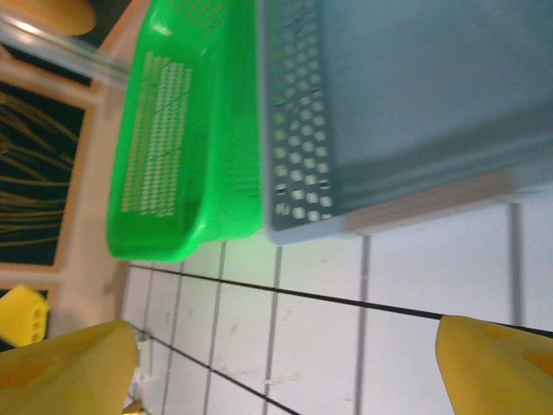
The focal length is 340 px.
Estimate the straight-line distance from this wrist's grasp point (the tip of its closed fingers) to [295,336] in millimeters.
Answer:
228

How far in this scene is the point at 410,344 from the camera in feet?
0.752

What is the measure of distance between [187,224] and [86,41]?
1.412ft

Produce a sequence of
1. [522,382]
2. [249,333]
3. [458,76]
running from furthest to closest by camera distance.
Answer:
[249,333] → [458,76] → [522,382]

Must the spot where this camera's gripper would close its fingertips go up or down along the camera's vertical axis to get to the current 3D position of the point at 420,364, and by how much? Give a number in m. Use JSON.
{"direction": "down", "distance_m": 0.066}

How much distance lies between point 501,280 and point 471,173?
2.68 inches

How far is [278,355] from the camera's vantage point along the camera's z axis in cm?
31.7

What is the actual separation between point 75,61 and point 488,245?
73.9 centimetres

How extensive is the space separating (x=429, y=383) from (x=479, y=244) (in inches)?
3.69

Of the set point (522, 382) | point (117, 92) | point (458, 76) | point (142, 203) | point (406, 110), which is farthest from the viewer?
point (117, 92)

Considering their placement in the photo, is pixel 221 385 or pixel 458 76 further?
pixel 221 385

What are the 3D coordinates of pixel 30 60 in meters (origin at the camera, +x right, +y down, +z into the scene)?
(-0.444, -0.271, 0.610)

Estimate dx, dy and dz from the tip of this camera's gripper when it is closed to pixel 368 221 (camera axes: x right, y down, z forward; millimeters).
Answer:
(45, -29, 81)

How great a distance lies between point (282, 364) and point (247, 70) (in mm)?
272

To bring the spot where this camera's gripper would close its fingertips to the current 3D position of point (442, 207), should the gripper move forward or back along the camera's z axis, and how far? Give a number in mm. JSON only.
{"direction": "forward", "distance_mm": 55}

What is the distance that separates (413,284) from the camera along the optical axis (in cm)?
23.5

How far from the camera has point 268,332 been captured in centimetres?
33.3

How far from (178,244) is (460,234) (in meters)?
0.220

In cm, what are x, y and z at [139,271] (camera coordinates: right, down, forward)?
(-23.9, 10.5, 59.5)

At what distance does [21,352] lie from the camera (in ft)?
0.241

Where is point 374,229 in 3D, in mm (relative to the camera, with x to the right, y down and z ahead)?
(51, 10, 176)

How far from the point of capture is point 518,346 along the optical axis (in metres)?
0.071

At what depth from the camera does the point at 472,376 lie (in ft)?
0.253

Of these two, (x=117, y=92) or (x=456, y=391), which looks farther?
(x=117, y=92)

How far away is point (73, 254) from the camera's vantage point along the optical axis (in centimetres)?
64.1

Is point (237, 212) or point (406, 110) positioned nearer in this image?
point (406, 110)

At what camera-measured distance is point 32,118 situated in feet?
1.998
